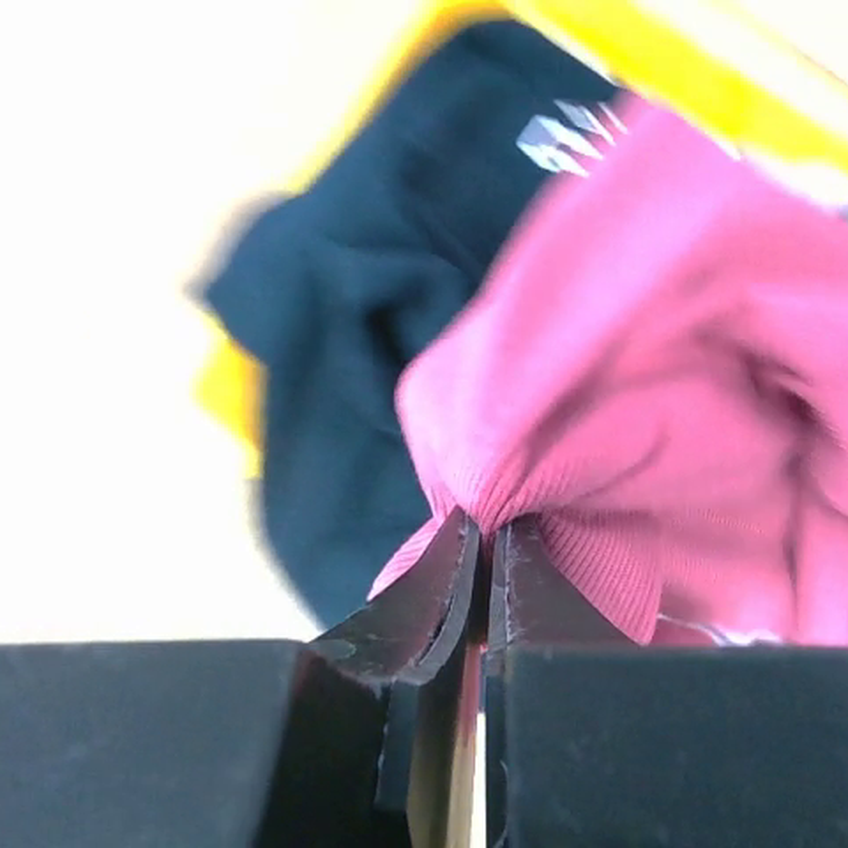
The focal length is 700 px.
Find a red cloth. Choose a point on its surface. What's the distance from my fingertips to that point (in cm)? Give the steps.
Where the fingertips would meet: at (493, 519), depth ≈ 14.9 cm
Red cloth: at (755, 424), depth ≈ 19.6 cm
Ahead = object depth - fingertip depth = 19.6 - 14.9 = 4.7 cm
Right of the fingertips ≈ 7.2 cm
Down from the fingertips ≈ -2.0 cm
Straight-line distance = sqrt(ahead^2 + right^2 + down^2) = sqrt(4.7^2 + 7.2^2 + (-2.0)^2) = 8.8 cm
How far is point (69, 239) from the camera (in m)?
0.357
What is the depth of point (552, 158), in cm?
26.0
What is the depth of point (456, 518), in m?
0.130
